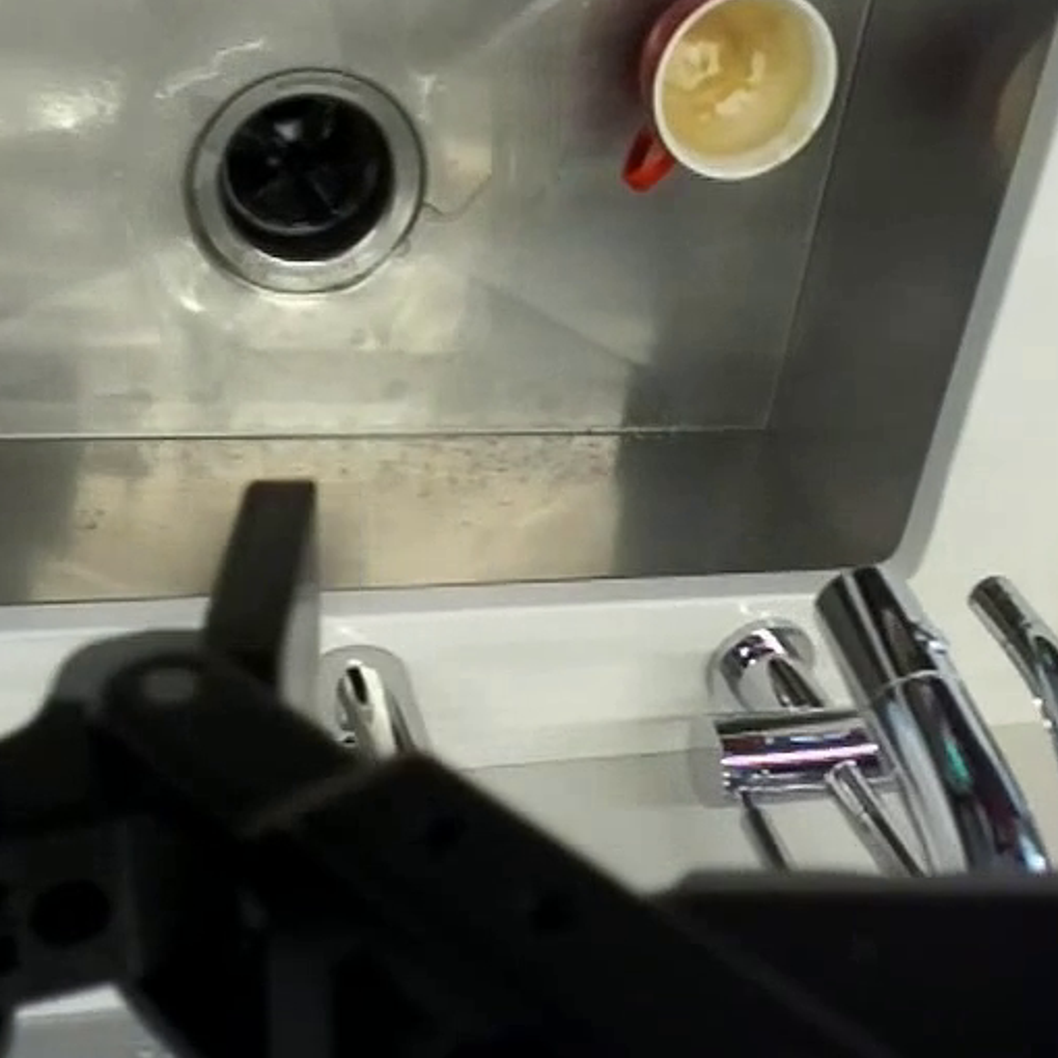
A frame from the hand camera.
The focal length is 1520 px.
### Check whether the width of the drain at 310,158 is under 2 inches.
no

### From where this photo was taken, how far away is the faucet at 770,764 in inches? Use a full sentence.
The z-distance from the camera to the faucet at 770,764 is 25.4 inches.

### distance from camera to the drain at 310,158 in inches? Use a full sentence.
In this image, the depth of the drain at 310,158 is roughly 29.3 inches.

